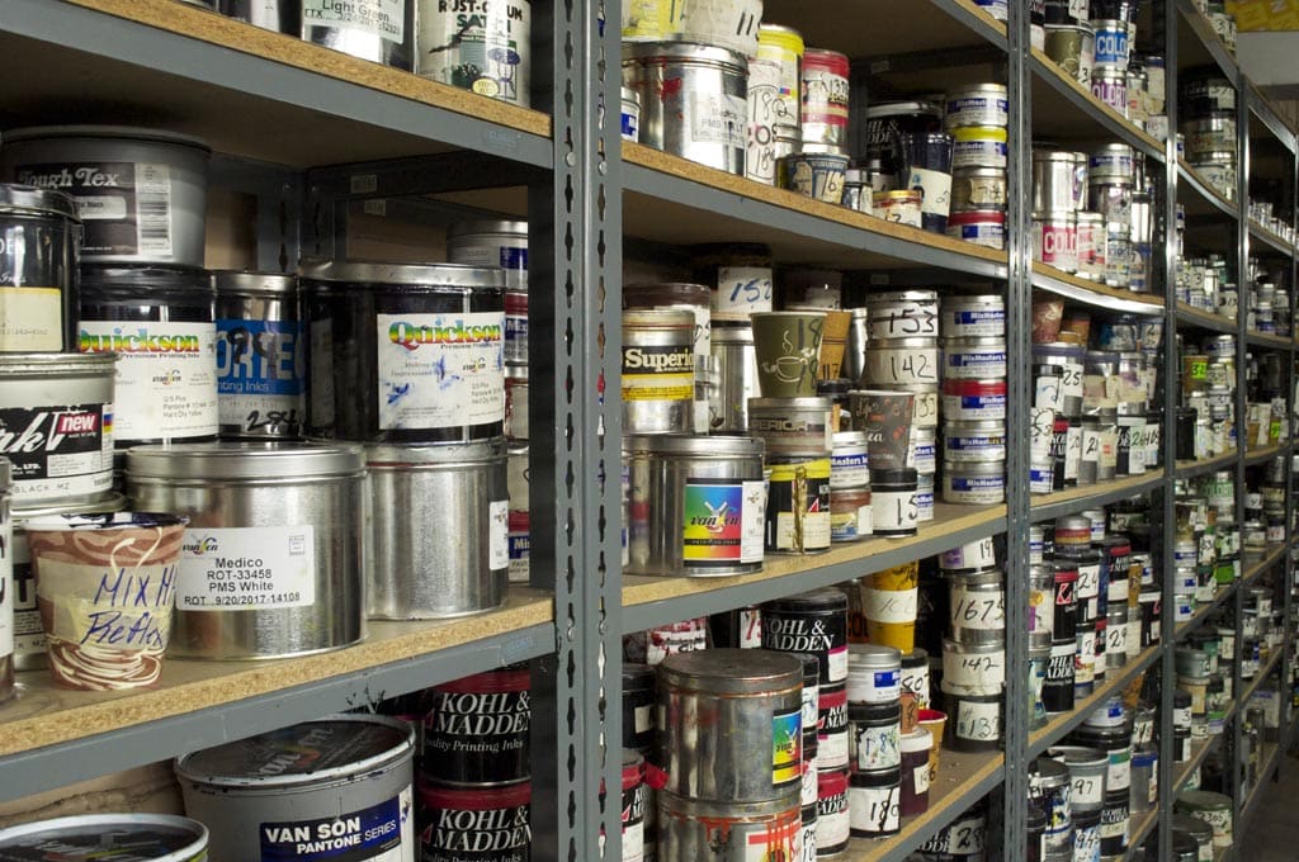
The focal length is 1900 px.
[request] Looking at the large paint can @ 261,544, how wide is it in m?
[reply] I'd put it at 0.16 metres.
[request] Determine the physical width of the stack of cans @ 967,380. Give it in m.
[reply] roughly 0.08 metres
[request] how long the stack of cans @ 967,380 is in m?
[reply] It's 0.29 metres long.
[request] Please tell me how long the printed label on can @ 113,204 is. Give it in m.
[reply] Looks like 0.12 metres.
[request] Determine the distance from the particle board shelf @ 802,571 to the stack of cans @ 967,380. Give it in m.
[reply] Looks like 0.79 metres.
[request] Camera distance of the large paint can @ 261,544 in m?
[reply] Somewhere near 1.26 metres.
